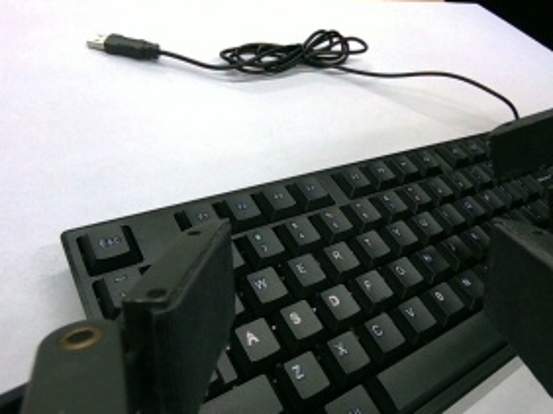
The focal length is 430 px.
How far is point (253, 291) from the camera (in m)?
0.165
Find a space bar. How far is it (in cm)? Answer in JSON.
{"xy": [404, 387], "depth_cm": 15.8}
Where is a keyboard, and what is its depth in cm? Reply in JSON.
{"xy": [365, 342], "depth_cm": 16.9}
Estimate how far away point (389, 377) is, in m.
0.158
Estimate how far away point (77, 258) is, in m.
0.159
